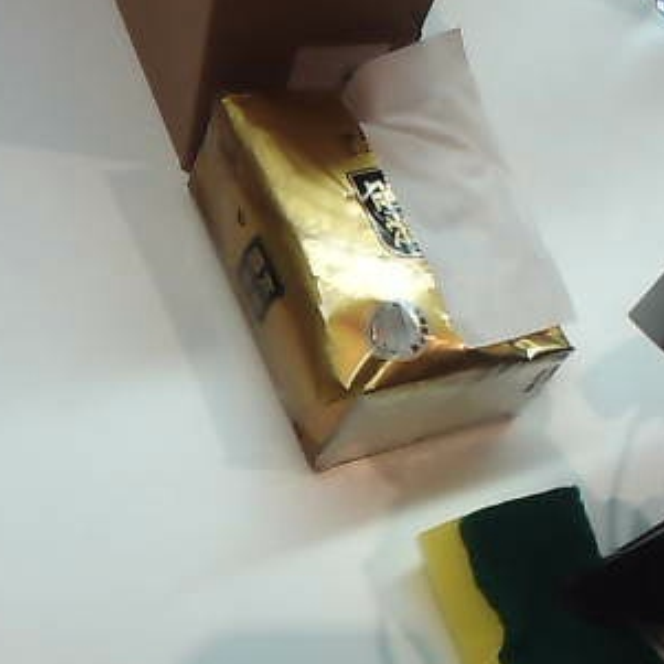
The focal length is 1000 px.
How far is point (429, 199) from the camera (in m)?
0.381
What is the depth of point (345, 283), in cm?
35.3
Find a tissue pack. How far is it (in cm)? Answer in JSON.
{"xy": [371, 367], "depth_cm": 34.5}
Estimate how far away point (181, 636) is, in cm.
33.7
